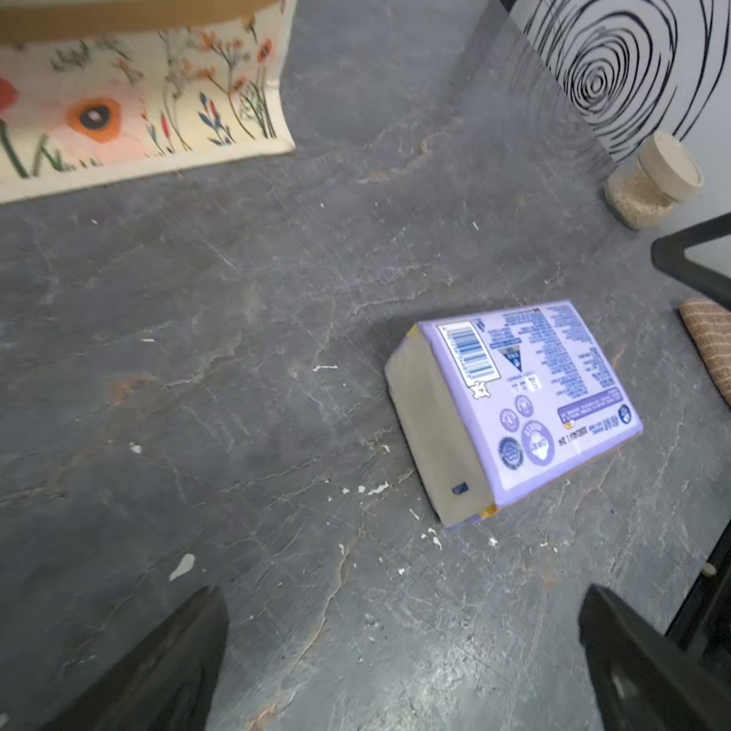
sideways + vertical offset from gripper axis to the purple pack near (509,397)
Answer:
Right by 5.5 centimeters; down by 2.2 centimeters.
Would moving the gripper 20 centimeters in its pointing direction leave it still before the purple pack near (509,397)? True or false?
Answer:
False.
